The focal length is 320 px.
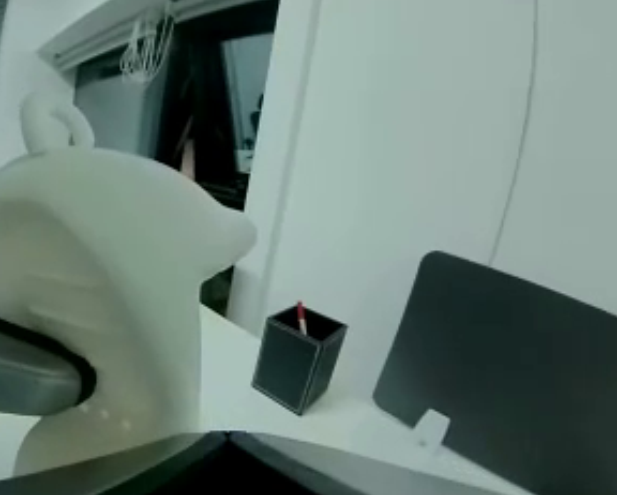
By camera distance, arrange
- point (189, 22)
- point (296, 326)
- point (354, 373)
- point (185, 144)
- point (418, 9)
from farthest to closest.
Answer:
point (185, 144) > point (189, 22) > point (354, 373) > point (418, 9) > point (296, 326)

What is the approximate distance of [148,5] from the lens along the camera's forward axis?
1087 millimetres

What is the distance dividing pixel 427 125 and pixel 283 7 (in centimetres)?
43.9

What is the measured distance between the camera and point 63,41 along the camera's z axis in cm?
138.1

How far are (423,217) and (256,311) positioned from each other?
0.448 meters

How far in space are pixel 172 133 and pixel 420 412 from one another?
1.360 m

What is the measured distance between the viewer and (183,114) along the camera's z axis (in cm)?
129.7

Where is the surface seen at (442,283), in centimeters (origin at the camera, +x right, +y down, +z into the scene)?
(16.1, 4.2, 38.5)

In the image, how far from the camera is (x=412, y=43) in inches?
22.85

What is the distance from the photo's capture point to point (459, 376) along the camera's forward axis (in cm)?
37.7

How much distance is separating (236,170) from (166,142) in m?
0.364

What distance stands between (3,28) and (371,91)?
2.367 metres

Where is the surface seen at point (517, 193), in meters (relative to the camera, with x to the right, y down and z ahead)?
(0.363, -0.093, 0.534)

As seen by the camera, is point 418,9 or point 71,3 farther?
point 71,3

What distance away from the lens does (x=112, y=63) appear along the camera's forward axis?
155.7cm

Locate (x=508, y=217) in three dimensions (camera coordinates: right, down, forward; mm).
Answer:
(351, -53, 545)

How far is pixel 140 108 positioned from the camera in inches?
55.53

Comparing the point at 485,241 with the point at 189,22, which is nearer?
the point at 485,241

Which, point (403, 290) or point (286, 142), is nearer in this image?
point (403, 290)

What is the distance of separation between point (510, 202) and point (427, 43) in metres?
0.326

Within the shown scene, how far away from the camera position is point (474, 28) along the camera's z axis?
52.5cm

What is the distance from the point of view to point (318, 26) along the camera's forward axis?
663 mm

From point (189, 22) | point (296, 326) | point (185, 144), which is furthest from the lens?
point (185, 144)
